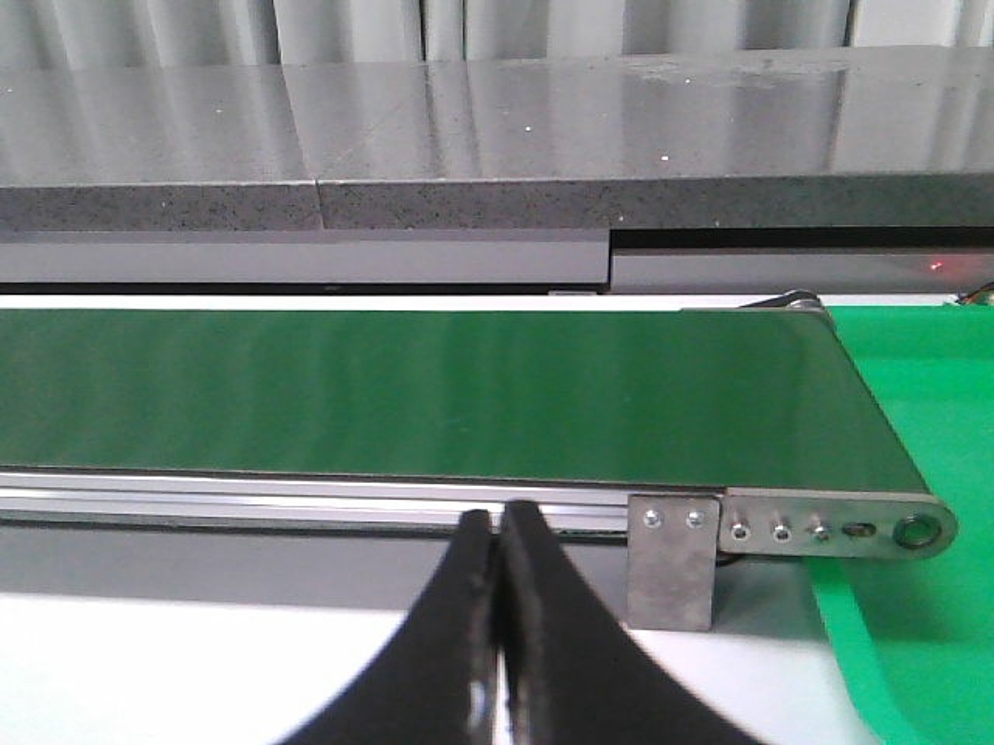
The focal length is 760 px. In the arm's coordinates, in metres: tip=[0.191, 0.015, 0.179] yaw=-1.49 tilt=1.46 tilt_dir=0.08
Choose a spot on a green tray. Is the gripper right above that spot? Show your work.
Green tray: at (909, 624)
Where the gripper would land: below the picture
Offset right in the picture ≈ 0.159 m
Offset up in the picture ≈ 0.139 m
Picture right, in the arm's axes = (cos(yaw), sin(yaw)) = (cos(-1.49), sin(-1.49)) = (0.081, -0.997)
Picture up, in the arm's axes = (-sin(yaw), cos(yaw)) = (0.997, 0.081)
Move = offset right × picture right + offset up × picture up = 0.159 × (0.081, -0.997) + 0.139 × (0.997, 0.081) = (0.151, -0.147) m
Goal = tip + move = (0.191, 0.015) + (0.151, -0.147) = (0.342, -0.132) m
Distance to move = √(0.151² + (-0.147)²) = 0.211 m
Lined up (within 0.02 m)? 0.211 ≥ 0.02, so no
